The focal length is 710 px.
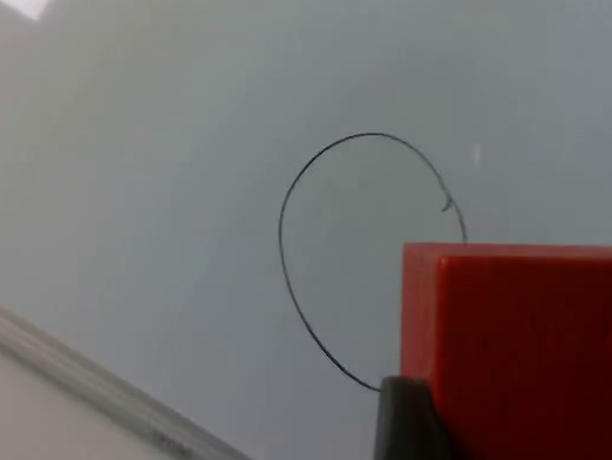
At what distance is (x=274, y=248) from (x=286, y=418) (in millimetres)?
81

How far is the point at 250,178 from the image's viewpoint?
1.160 feet

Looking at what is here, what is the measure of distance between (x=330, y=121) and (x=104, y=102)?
0.12 meters

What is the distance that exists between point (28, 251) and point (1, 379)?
2.57 inches

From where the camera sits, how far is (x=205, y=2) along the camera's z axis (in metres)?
0.37

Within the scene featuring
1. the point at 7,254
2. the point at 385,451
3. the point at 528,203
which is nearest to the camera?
the point at 385,451

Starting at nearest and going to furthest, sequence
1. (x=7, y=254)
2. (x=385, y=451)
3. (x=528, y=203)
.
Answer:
1. (x=385, y=451)
2. (x=528, y=203)
3. (x=7, y=254)

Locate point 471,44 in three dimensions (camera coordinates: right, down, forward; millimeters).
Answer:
(81, -91, 351)

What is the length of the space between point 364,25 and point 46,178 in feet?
0.59

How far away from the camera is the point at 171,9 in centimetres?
37.4

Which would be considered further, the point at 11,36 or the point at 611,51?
the point at 11,36

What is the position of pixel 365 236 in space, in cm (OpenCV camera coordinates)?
(2.8, 0.3, 34.2)

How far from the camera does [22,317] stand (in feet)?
1.19

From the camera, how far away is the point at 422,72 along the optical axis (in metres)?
0.35

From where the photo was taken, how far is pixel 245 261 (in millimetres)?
348

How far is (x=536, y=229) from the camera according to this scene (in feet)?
1.10

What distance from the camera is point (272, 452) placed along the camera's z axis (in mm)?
335

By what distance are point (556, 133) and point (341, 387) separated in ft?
0.51

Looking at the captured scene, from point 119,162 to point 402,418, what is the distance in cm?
29.2

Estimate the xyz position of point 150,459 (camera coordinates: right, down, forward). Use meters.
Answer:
(-0.075, 0.111, 0.346)

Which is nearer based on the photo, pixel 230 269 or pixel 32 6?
pixel 230 269

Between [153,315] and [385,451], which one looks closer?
[385,451]

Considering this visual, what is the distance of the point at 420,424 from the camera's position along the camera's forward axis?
0.10 metres
